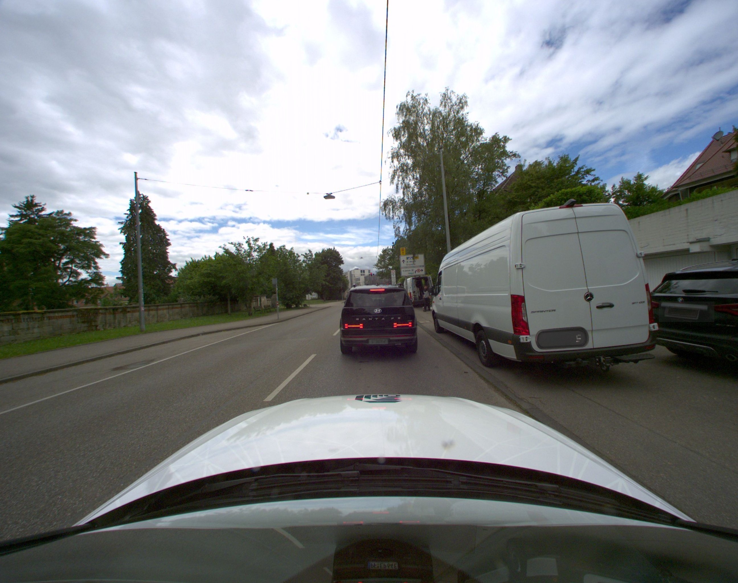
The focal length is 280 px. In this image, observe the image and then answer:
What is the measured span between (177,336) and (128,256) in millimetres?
43911

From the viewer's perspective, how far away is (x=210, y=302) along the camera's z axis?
1061 inches

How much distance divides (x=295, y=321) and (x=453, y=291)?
13548 millimetres

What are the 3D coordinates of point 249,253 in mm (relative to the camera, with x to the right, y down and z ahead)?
(-9949, -2884, 22117)

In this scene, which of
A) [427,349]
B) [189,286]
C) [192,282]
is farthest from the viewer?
[189,286]

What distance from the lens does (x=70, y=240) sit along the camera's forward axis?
36.8 meters

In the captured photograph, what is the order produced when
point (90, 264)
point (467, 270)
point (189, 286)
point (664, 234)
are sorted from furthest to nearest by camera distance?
point (90, 264) → point (189, 286) → point (664, 234) → point (467, 270)

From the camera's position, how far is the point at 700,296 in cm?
394

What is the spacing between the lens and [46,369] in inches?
282

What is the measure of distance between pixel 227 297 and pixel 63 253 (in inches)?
1275

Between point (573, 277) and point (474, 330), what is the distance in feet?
7.77

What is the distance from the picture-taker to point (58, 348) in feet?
33.6

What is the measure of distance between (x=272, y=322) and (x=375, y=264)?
46.6 meters

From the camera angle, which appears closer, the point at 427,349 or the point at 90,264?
the point at 427,349

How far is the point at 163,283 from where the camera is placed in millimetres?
46860

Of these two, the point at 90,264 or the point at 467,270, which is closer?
the point at 467,270

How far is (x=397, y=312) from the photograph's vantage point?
6.15 meters

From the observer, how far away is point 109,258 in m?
40.5

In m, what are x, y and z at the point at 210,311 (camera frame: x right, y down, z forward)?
(-15.94, 2.09, 26.91)

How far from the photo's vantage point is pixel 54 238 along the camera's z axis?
34.8 meters

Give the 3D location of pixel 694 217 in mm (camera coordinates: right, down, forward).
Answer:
(9207, -2060, 7939)

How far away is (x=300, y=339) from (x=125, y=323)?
15.0 m

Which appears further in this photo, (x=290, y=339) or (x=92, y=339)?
(x=92, y=339)
